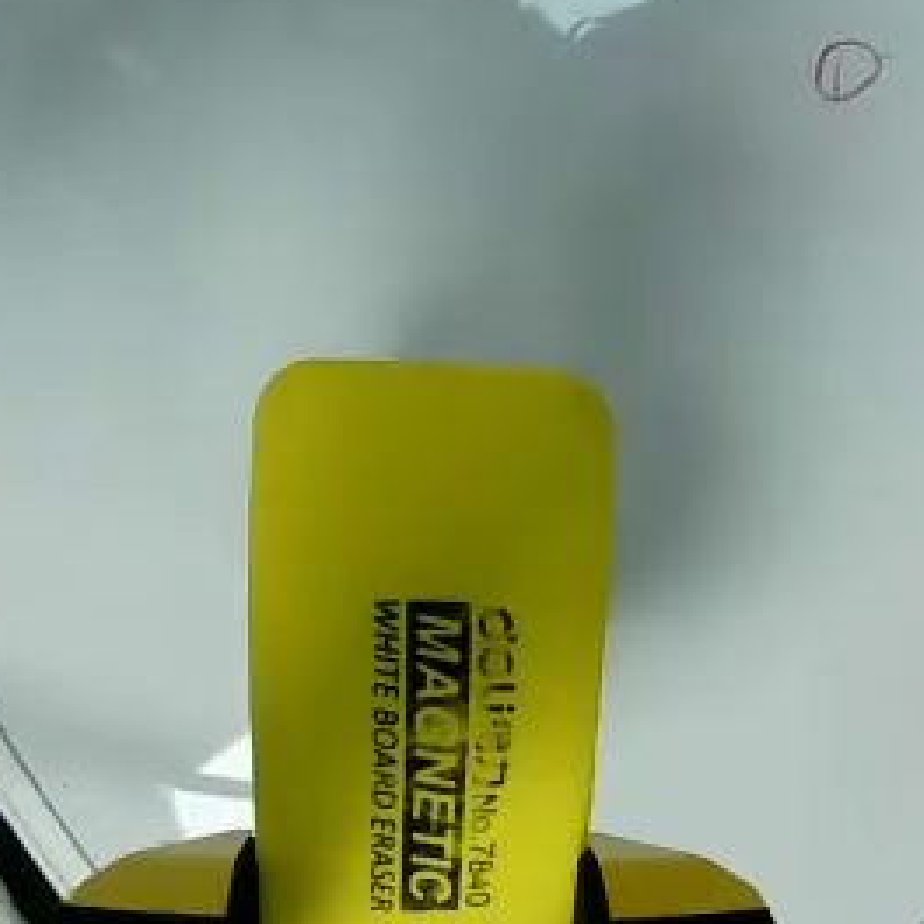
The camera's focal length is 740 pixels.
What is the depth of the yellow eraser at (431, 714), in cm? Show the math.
Real size ≈ 4.3 cm
Endpoints: (253, 714), (596, 714)
Apparent size = 596 − 253 = 343 px
Distance = focal length × real size / apparent size = 740 × 4.3 / 343 = 9.3 cm
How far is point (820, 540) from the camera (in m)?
0.185
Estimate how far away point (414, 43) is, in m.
0.186
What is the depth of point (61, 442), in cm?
18.5
